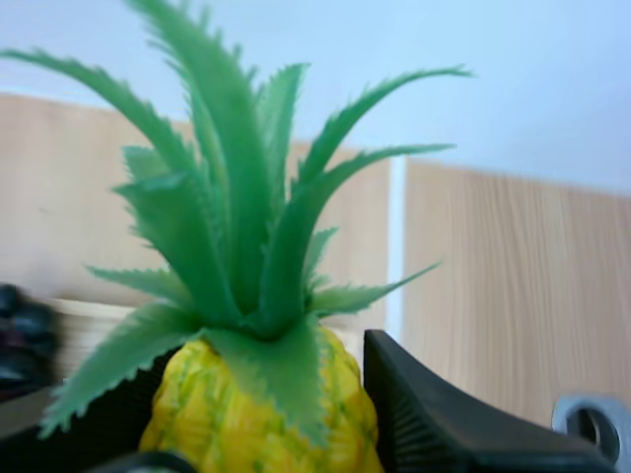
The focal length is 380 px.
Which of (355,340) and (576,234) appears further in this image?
(576,234)

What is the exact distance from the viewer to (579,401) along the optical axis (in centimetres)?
30.9

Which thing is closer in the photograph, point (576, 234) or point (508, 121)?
point (508, 121)

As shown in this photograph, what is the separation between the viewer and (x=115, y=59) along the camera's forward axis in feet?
0.788

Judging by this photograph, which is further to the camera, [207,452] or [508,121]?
[508,121]

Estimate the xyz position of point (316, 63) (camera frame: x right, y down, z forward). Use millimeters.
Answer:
(-1, -106, 227)

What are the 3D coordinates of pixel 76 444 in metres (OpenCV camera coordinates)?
(-0.048, 0.041, 0.075)

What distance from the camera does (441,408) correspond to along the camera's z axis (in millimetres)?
73

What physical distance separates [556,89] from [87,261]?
0.327 m

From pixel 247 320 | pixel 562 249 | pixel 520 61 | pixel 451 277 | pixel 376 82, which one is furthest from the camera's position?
pixel 562 249

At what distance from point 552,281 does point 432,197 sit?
0.419 ft

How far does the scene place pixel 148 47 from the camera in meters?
0.225

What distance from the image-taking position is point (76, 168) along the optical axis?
279 millimetres

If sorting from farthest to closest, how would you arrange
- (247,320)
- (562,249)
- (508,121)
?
(562,249) > (508,121) > (247,320)

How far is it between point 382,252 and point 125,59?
223mm

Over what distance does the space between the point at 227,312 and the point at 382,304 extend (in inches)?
8.52

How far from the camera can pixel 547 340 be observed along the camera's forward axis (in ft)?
1.034

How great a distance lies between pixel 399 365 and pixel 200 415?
48mm

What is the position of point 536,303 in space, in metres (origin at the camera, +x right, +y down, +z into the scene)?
(0.185, 0.053, 0.321)

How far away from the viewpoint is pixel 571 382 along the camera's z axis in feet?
1.021

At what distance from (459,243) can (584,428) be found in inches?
6.98

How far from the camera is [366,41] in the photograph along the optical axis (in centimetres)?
20.6

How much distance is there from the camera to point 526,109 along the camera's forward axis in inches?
9.92
